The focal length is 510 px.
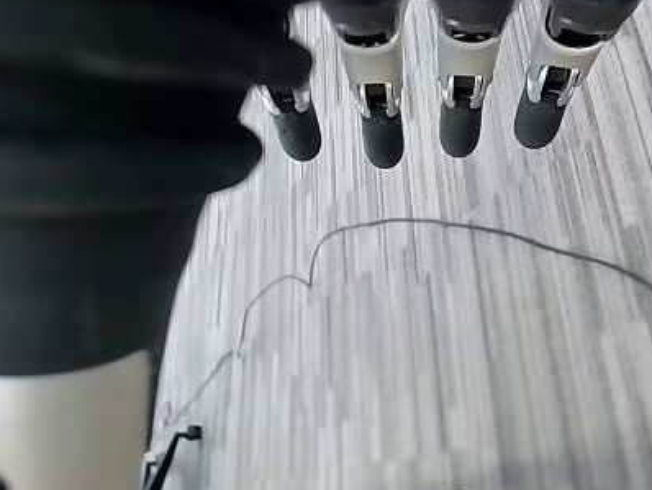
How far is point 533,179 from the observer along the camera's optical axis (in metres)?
0.94

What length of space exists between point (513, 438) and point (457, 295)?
29.0cm

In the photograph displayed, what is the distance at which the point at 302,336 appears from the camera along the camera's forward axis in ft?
4.79

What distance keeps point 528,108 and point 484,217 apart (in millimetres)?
881

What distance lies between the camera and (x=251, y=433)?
5.104ft

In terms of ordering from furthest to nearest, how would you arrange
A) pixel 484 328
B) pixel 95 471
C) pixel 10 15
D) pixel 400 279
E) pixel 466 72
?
1. pixel 400 279
2. pixel 484 328
3. pixel 466 72
4. pixel 95 471
5. pixel 10 15

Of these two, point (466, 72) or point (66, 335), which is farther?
point (466, 72)

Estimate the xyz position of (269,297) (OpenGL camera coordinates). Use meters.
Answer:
(-0.181, -0.166, -1.664)

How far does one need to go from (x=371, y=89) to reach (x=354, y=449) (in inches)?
45.12

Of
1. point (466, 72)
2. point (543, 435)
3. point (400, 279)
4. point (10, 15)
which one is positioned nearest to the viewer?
point (10, 15)

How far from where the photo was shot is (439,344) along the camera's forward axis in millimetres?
1037

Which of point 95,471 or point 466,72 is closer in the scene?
point 95,471

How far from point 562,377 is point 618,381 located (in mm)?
89

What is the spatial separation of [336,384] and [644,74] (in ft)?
3.00

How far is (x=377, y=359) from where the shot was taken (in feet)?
3.88

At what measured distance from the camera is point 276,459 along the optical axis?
1.42 m

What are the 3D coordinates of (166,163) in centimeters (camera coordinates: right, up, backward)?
(-1.4, 0.7, -4.9)

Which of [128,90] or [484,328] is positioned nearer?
[128,90]

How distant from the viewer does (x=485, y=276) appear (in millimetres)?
982

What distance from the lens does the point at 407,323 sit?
1129 mm

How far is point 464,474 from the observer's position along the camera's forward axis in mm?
914

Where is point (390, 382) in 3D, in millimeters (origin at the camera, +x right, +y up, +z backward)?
(141, -303, -1127)

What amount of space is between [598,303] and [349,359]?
0.63m
